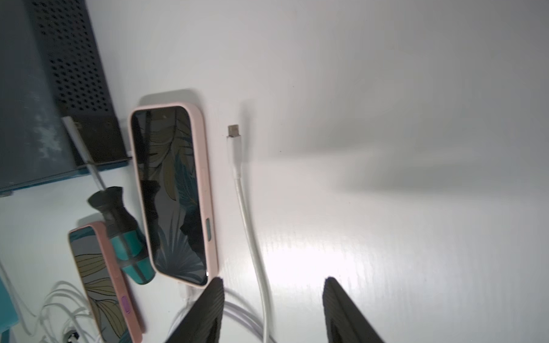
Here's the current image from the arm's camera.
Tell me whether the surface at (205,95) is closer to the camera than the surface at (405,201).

No.

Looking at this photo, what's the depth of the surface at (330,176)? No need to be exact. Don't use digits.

Thirteen centimetres.

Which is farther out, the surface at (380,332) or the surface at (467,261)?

The surface at (380,332).

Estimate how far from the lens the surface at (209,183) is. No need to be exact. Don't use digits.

Seventeen centimetres.

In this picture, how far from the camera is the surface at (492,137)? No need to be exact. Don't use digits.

Ten centimetres.

